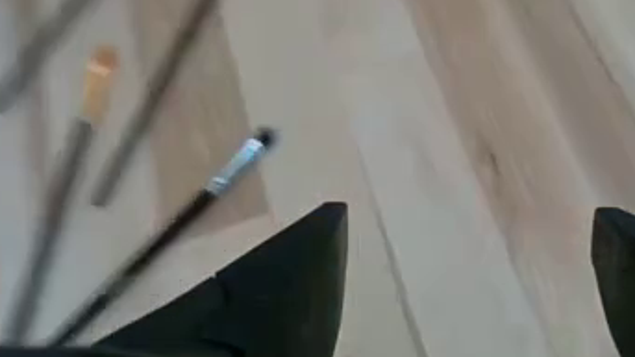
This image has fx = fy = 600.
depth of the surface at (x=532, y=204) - 24 cm
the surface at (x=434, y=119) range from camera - 27 cm
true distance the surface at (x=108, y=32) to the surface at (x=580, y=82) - 23 cm
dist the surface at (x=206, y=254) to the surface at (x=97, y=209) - 6 cm
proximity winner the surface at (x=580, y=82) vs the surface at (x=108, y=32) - The surface at (x=580, y=82)
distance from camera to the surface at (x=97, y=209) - 28 cm
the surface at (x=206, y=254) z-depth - 26 cm
